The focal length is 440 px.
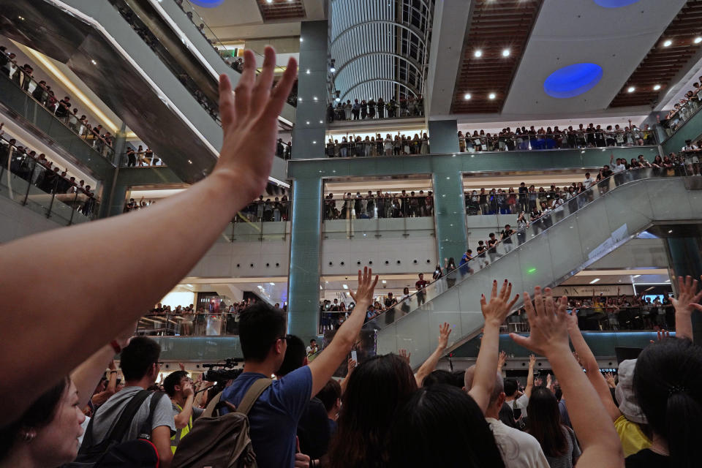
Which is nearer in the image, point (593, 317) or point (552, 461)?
point (552, 461)

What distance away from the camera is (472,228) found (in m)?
16.4

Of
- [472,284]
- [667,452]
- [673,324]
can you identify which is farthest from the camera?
[673,324]

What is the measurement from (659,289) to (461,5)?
45.8ft

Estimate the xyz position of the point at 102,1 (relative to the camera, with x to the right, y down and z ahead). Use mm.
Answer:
(-6349, -5921, 11320)

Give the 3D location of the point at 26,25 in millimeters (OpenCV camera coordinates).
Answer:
(-7990, -5144, 10938)

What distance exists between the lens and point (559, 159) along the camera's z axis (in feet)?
56.3

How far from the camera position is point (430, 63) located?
16.9 metres

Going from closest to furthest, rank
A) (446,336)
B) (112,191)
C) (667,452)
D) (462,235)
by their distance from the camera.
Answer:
(667,452) → (446,336) → (462,235) → (112,191)

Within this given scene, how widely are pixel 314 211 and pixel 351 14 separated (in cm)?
1173

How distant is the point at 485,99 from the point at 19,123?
625 inches

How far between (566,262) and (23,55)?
18.7 metres

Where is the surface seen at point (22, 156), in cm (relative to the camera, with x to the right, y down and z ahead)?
(-843, -198, 1139)

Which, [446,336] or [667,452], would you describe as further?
[446,336]

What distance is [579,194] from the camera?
34.8 feet

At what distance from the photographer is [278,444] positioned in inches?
64.9

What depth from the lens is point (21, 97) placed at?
41.9 ft

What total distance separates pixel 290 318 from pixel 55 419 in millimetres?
14352

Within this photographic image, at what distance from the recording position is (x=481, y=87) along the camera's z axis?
16906 millimetres

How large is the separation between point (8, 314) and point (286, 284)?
1825 cm

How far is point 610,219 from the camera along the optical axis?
1036 cm

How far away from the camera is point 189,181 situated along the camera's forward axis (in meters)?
18.4

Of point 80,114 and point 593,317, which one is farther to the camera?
point 80,114
